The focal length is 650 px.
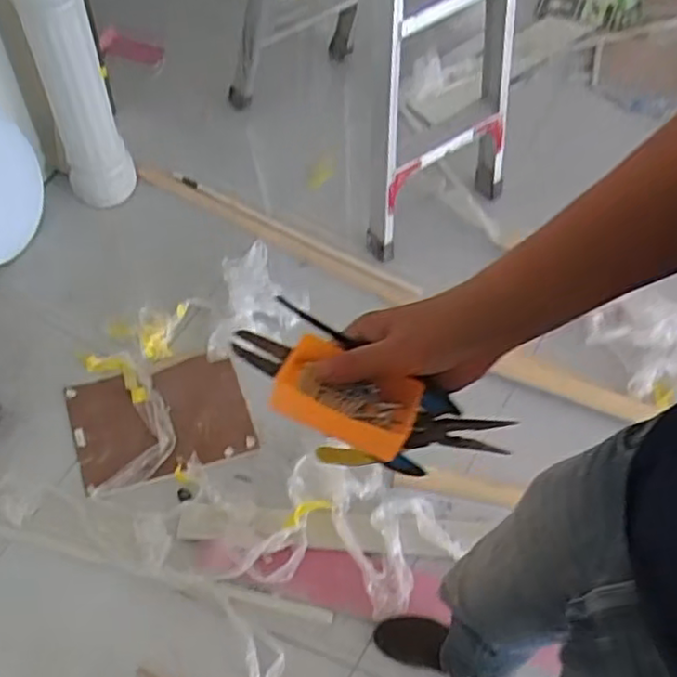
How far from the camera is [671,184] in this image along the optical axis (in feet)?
1.490

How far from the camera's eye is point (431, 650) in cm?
121.6

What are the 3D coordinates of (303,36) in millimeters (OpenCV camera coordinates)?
(-96, -624, 1604)

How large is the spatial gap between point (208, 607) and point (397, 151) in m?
1.017

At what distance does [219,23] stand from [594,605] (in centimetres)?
166.5

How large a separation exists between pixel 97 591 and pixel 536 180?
135.9 centimetres

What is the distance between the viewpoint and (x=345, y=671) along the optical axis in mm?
1202

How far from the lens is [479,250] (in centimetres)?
165.5

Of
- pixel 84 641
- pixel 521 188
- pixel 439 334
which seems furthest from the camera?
pixel 521 188

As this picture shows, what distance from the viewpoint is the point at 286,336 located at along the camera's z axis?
154.6cm

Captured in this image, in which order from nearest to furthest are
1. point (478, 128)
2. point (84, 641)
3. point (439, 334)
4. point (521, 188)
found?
point (439, 334) → point (84, 641) → point (478, 128) → point (521, 188)

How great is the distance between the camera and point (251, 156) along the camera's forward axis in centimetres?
179.1

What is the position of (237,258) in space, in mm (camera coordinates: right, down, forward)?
(-249, -171, 1594)

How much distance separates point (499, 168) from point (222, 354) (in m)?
0.765

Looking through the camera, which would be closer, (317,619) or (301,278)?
(317,619)

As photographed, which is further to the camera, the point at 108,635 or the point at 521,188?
the point at 521,188

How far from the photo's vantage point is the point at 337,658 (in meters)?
1.213

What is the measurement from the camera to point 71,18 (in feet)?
4.317

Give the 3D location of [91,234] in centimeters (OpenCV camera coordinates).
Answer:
(-61.2, -24.0, 161.5)

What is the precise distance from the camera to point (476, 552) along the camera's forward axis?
0.825m

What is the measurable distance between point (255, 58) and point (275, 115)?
0.573ft

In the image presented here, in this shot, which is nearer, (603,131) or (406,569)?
(406,569)

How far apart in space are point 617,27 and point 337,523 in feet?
4.419
